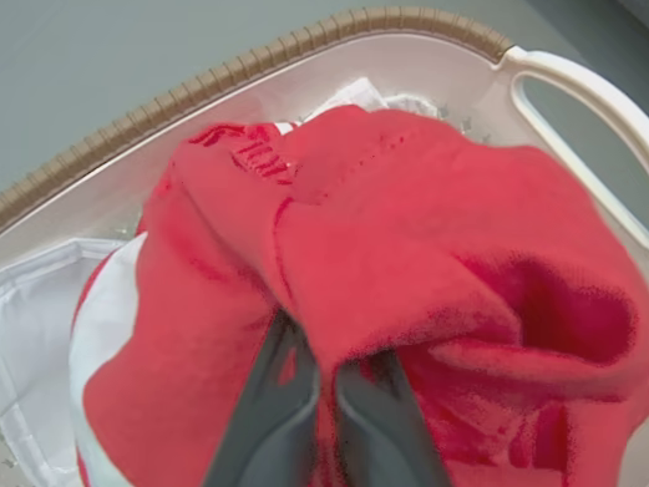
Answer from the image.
nearest to cam (the clothing near (432, 258)|pixel (11, 280)):
The clothing near (432, 258).
closer to camera (pixel (564, 211) vs pixel (52, 385)):
Pixel (564, 211).
pixel (520, 250) distance from viewpoint:
90mm.
the clothing near (432, 258) ↔ pixel (364, 412) distance:
26mm.
estimated 3D distance, pixel (52, 385) to pixel (279, 382):
221mm.
pixel (520, 250) ↔ pixel (564, 211) distance:
14mm.
depth reading for pixel (363, 157):
127mm.
